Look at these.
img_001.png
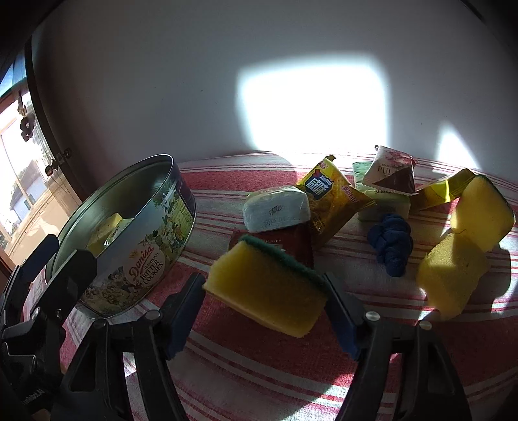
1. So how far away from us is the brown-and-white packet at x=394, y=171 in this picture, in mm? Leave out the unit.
138
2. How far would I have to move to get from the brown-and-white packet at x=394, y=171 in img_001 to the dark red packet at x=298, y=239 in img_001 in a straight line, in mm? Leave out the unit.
102
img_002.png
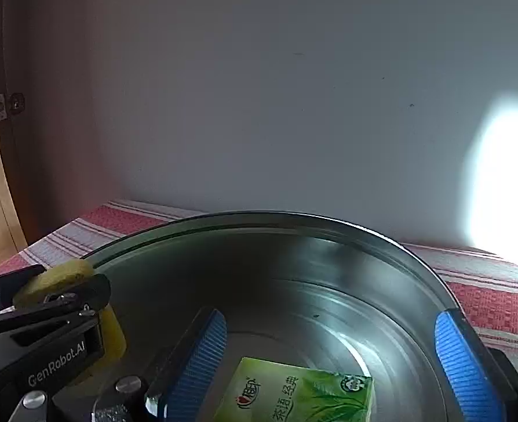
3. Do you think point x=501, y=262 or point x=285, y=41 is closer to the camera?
point x=501, y=262
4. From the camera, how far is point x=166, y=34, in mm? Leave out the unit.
425
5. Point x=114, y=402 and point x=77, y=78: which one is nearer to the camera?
point x=114, y=402
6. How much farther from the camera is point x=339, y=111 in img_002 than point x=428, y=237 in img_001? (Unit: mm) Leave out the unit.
213
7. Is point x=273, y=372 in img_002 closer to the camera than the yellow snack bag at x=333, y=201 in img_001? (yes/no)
No.
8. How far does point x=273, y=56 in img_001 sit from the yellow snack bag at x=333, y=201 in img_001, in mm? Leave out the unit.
236
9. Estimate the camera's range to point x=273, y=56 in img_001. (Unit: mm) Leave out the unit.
215
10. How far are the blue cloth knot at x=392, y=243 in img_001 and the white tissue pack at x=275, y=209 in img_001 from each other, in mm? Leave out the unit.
87
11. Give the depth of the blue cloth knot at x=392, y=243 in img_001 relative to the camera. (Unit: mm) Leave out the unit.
117
